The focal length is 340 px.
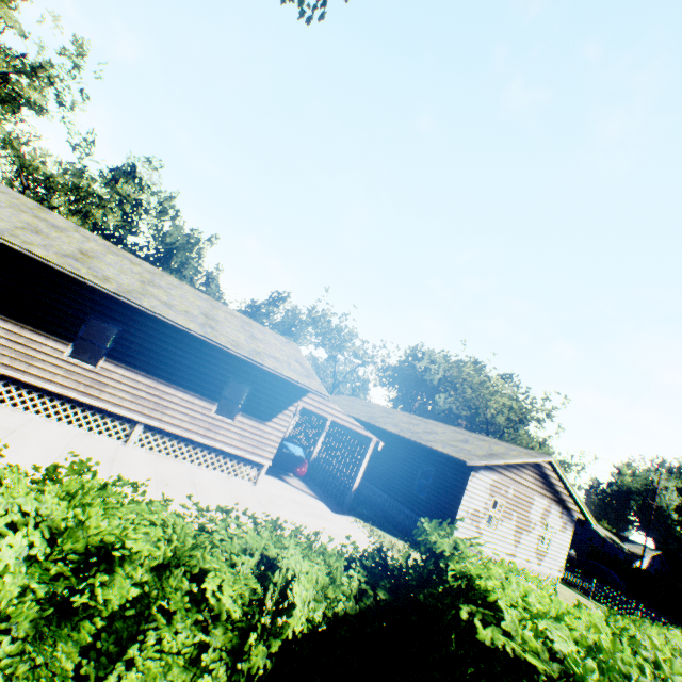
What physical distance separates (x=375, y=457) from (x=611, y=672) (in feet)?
66.7

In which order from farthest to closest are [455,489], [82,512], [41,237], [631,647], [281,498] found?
[455,489] > [281,498] > [41,237] > [631,647] > [82,512]

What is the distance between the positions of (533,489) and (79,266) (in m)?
22.7

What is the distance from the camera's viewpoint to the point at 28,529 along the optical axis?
2.66 metres

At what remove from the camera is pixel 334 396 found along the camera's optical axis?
3431cm

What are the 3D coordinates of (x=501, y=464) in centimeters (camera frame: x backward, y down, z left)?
(-1725, 623, -811)

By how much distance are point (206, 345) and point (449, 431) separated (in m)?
16.6

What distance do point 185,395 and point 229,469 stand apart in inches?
135

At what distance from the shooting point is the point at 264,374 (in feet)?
46.0

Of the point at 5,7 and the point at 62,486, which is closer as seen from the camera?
the point at 62,486

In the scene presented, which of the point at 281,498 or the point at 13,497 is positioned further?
the point at 281,498

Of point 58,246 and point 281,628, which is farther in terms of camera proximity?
point 58,246

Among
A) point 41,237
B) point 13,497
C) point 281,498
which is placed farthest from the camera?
point 281,498

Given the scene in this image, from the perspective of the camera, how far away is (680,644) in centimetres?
866

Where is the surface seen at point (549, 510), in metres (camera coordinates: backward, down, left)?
(-19.31, 9.63, -11.80)

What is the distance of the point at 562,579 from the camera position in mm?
24391

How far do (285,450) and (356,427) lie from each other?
4.70 meters

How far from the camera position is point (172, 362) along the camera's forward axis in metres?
12.4

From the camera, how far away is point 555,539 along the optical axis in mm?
19641

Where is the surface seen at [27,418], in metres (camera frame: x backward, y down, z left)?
(-10.34, 2.34, 9.52)

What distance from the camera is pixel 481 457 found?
16.1 metres

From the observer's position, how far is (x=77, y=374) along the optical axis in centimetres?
1105

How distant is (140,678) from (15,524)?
1626 millimetres
